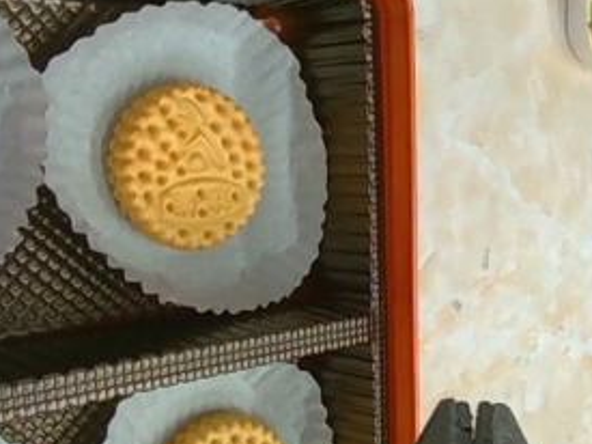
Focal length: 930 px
Question: From this vantage point, how far off is the point at (347, 257)? Report lengths in mm.
Answer: 300 mm

Question: How far is the point at (74, 143) from me, looking through this camera? Report lengths in mm.
Answer: 270 mm

Question: Distance of the point at (33, 210) from the lens? Report lengths in mm.
Answer: 264 mm

Question: What is the distance between the camera and the point at (11, 98)? Report lengths in mm.
Answer: 247 mm

